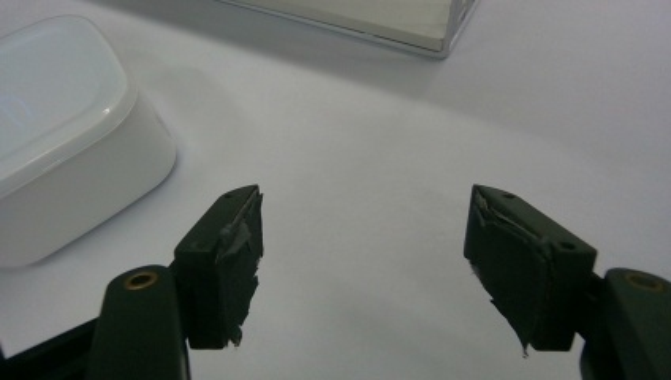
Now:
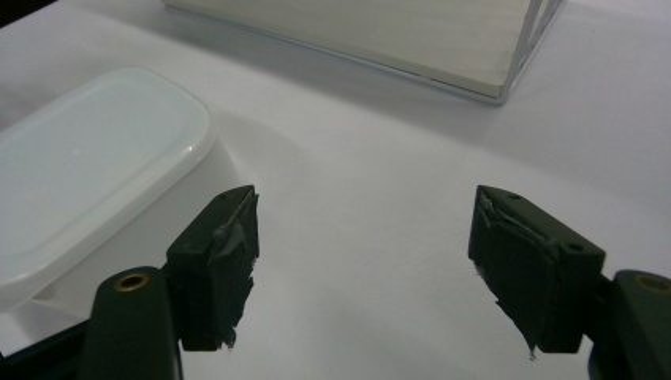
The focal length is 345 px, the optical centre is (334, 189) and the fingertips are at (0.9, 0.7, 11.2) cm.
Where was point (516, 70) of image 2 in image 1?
[457, 22]
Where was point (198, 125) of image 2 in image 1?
[116, 86]
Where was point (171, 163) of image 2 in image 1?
[89, 124]
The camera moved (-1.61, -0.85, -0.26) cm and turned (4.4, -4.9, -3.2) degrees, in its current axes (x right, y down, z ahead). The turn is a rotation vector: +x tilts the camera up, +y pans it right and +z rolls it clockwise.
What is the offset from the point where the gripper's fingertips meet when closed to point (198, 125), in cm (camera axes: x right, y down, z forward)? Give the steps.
Match in image 1: (116, 86)
Lens distortion: small
Without the rotation = (116, 86) rotated by (-4.4, 4.9, 3.2) degrees = (164, 108)
Shift in x = 164 - 198 = -34 px
Pixels from centre = 164 - 334 = -170 px
Depth = (focal length * move right - pixels from centre * move ahead) / shift = (345 * (-1.61) - (-170) * (-0.26)) / (-34) = (-555.45 - 44.2) / (-34) = -599.65 / (-34) = 17.6 cm
Right of the camera = (x - centre x) * depth / focal length = (198 - 334) * 17.6 / 345 = -6.9 cm
Down from the camera = (y - centre y) * depth / focal length = (125 - 189) * 17.6 / 345 = -3.3 cm
Offset = (right, down, depth) - fingertips = (-6.9, -3.3, 17.6) - (0.9, 0.7, 11.2) = (-7.8, -4.0, 6.4) cm
Would closing now pinch that exact spot? no
